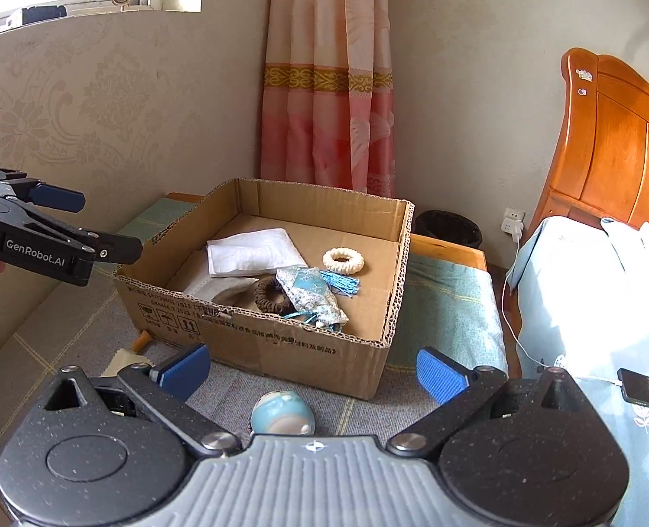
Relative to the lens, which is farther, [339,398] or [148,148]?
[148,148]

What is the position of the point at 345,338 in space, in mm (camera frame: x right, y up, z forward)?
(14, -50, 211)

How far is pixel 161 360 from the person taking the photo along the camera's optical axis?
0.894ft

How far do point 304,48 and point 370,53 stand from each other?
172 millimetres

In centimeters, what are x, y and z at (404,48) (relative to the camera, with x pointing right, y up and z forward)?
(28.3, 75.3, 92.3)

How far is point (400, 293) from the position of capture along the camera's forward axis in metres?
0.254

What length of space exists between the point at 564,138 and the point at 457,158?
42.2cm

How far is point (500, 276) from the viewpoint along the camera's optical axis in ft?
4.067

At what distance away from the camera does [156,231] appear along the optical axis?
44.6 centimetres

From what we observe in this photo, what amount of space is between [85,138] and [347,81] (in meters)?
0.616

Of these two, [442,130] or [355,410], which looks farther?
[442,130]

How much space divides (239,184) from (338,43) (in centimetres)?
51.4

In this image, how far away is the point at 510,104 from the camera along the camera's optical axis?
90.4cm

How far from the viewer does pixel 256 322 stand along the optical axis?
0.225 metres

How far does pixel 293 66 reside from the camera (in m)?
0.706

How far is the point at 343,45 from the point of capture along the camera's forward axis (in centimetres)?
66.9

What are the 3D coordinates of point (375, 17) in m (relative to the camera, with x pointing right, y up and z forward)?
(0.144, 0.669, 0.679)

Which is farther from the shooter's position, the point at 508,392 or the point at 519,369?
the point at 519,369

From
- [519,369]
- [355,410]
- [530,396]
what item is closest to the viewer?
[530,396]

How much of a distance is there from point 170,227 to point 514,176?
1.178m

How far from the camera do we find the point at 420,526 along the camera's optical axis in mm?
34

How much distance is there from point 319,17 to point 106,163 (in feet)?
1.963

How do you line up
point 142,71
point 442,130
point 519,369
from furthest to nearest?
point 442,130 → point 519,369 → point 142,71
